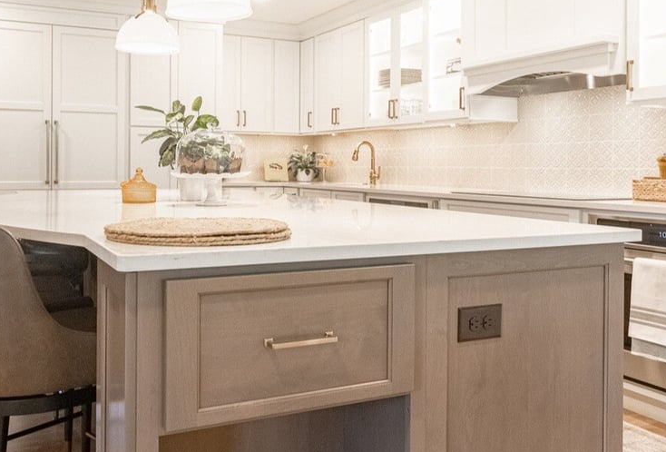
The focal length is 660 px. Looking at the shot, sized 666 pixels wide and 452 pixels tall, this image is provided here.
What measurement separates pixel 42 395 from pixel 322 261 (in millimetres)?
744

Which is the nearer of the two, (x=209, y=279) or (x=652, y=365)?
(x=209, y=279)

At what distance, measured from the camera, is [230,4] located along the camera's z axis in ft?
8.57

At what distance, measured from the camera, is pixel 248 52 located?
6.06m

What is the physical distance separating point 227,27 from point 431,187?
2.40m

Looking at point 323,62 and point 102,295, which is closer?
point 102,295

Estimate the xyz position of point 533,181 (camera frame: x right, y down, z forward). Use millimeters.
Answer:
(1266, -282, 4294)

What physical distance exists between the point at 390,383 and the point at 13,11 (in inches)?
185

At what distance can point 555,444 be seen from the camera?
1.57 metres

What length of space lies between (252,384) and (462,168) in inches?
155

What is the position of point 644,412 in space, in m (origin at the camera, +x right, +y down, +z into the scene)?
(1.37, 0.82, 3.06)

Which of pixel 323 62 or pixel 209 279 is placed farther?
pixel 323 62

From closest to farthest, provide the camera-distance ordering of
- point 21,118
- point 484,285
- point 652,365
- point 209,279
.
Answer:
1. point 209,279
2. point 484,285
3. point 652,365
4. point 21,118

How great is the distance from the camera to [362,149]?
237 inches

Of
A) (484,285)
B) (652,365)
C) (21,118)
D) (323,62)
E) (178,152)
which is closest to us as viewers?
(484,285)

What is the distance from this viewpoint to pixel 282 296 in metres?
1.21

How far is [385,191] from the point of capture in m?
4.64

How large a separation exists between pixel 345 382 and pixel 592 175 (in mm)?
3038

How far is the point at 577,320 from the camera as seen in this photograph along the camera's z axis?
1.58 metres

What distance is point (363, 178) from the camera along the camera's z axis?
19.9ft

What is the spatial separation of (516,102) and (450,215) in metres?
2.64

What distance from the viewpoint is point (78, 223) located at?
1.64 metres

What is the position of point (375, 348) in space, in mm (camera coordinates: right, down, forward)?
(81, 240, 1316)
